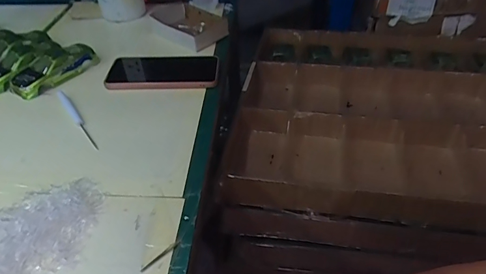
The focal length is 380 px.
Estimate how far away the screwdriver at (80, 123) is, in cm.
49.3
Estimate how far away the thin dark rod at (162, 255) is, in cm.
34.0
